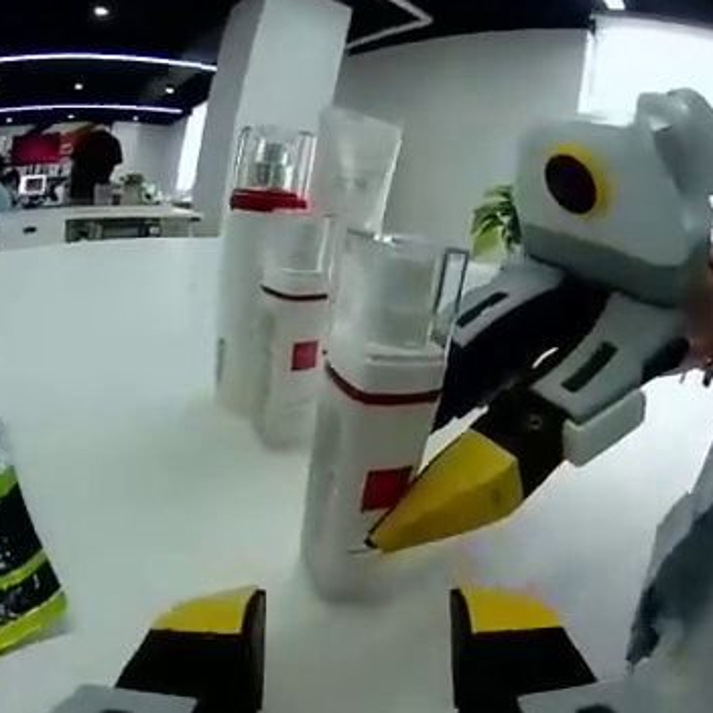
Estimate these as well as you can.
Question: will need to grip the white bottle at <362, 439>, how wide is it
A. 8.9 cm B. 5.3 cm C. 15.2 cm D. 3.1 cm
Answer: D

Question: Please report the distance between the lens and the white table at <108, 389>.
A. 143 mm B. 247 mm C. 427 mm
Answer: B

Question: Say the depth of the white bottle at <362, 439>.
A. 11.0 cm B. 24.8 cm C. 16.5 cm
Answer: A

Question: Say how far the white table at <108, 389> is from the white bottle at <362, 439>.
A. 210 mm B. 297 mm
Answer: A

